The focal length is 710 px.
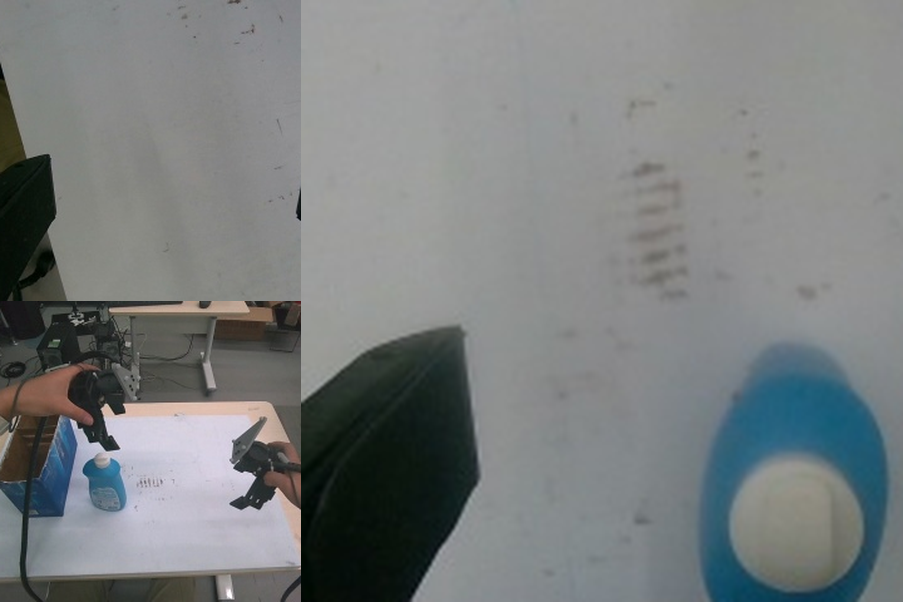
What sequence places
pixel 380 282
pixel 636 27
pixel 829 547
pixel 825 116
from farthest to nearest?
1. pixel 380 282
2. pixel 636 27
3. pixel 825 116
4. pixel 829 547

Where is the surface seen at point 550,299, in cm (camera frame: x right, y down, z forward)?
(-2.5, -0.1, 38.0)

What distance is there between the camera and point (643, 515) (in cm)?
36.6

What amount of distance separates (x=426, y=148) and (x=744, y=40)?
0.18 metres

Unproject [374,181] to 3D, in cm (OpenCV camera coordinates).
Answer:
(-12.1, -6.5, 40.6)

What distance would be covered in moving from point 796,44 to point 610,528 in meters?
0.27

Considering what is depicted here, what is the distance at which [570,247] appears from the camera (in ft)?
1.24

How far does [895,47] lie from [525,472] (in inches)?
11.38

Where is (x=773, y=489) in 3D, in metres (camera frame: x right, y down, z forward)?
(0.041, 0.045, 0.164)

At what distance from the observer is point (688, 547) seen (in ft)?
1.18

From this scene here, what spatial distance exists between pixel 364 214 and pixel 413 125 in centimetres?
5.5

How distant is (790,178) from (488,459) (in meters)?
0.22

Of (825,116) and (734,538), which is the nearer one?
(734,538)

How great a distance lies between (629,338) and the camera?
1.210 ft

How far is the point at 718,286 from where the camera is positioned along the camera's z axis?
35.8cm

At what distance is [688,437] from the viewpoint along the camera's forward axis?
360 millimetres

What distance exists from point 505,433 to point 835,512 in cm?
24.6

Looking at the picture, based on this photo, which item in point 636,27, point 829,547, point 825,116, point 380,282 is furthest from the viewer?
point 380,282

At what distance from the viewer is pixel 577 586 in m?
0.37

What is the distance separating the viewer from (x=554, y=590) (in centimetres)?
37.7

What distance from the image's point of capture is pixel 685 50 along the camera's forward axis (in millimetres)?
364

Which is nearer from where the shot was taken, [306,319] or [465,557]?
[465,557]

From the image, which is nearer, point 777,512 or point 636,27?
point 777,512
